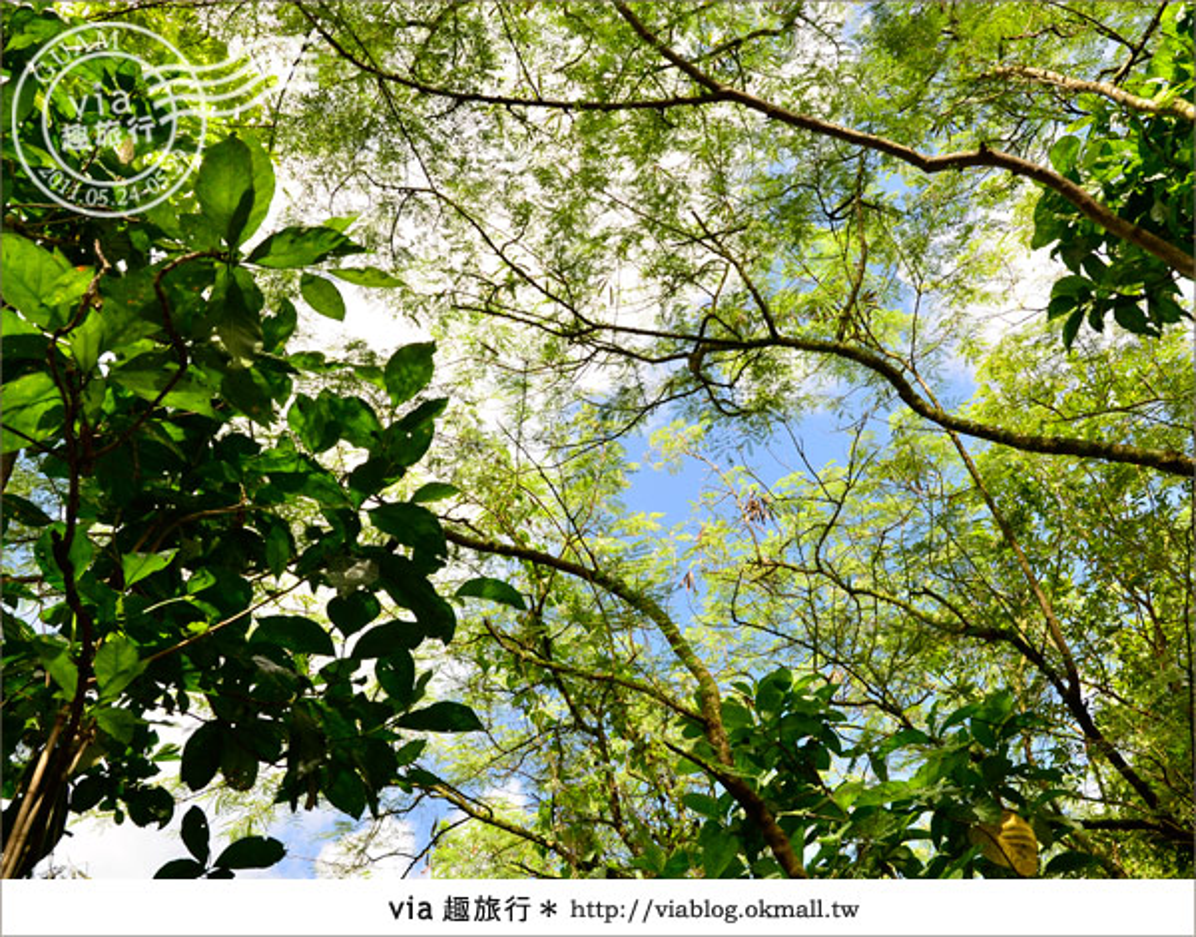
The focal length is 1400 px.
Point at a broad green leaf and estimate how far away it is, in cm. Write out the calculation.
Location: (301, 248)
Edges: (250, 254), (363, 248)
Span in pixels = √((363 - 250)² + (254 - 248)²) = 113 px
True span ≈ 11.0 cm
Depth = focal length × true span / span in pixels = 1400 × 11.0 / 113 = 136.3 cm
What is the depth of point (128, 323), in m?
1.320
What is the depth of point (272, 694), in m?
1.557
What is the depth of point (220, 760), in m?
1.629
